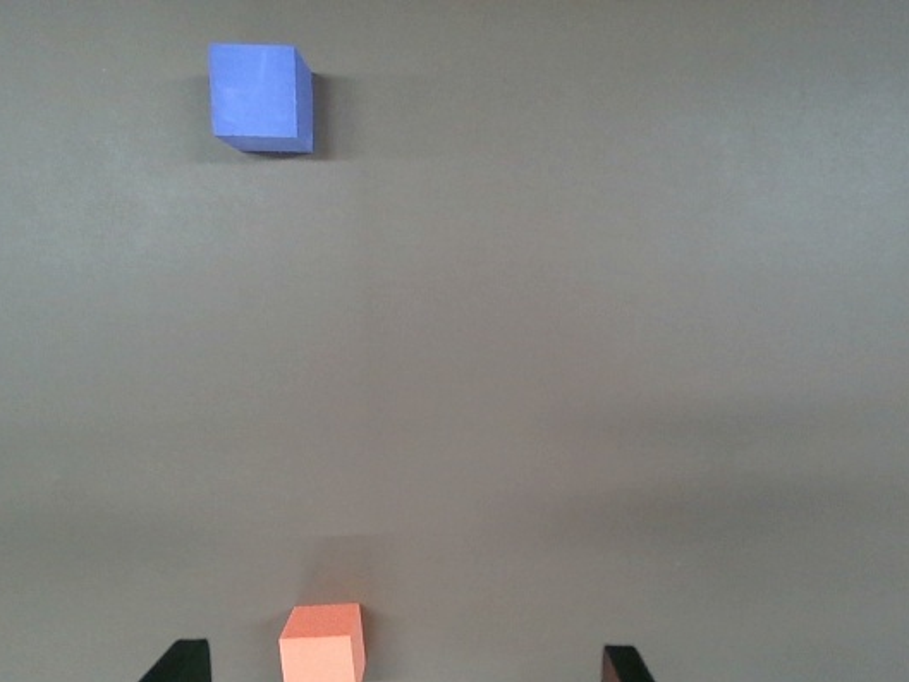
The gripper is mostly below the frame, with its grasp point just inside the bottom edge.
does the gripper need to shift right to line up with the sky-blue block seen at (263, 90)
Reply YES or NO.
NO.
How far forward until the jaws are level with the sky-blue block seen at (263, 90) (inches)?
12.8
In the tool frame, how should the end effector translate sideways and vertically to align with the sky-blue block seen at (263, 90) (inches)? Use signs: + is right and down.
(-4.7, -9.8)
